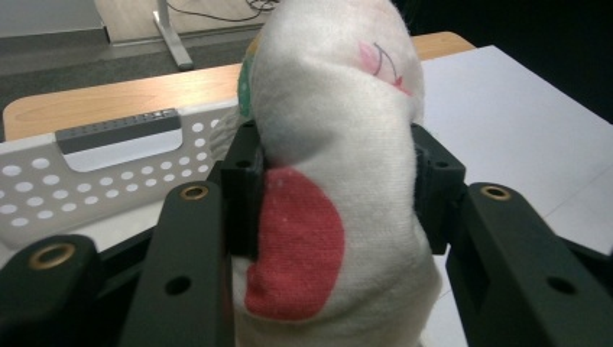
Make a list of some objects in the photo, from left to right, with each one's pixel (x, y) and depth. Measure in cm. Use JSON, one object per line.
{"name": "white plastic basket", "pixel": [41, 195], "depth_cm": 21.7}
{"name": "white paper sheet", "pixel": [508, 125], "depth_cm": 46.6}

